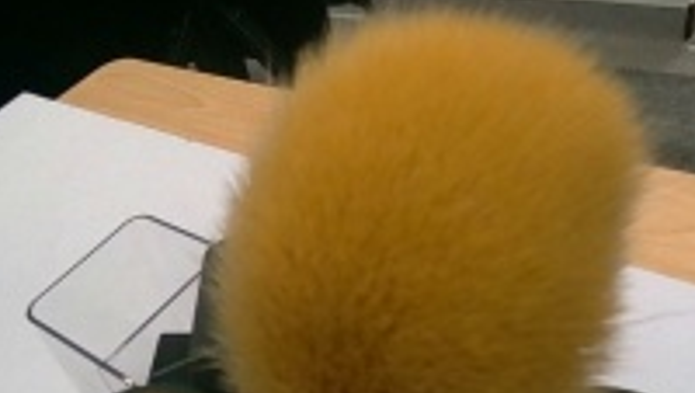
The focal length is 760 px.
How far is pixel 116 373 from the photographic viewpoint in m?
0.228

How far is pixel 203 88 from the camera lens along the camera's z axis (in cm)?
61.4

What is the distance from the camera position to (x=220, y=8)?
1506mm

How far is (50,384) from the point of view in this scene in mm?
364

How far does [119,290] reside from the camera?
28.5 cm

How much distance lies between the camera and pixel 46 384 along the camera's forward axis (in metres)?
0.364

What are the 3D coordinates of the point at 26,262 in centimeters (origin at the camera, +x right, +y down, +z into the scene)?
(-19.7, 4.0, 44.5)

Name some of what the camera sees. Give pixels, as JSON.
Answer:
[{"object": "fuzzy orange pompom", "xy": [425, 252]}]

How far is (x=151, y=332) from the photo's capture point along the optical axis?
253 millimetres

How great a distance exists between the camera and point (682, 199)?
16.74 inches
